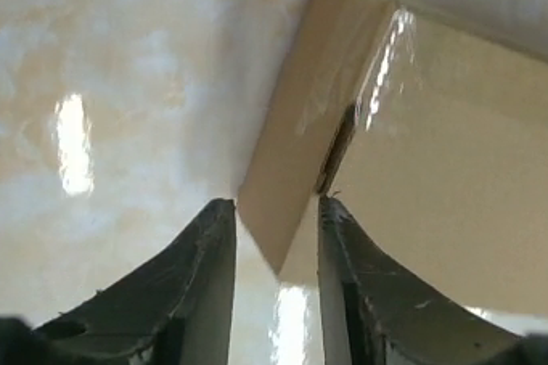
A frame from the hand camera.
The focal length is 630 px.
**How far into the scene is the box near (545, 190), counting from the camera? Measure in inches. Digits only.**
8.4

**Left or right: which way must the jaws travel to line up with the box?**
right

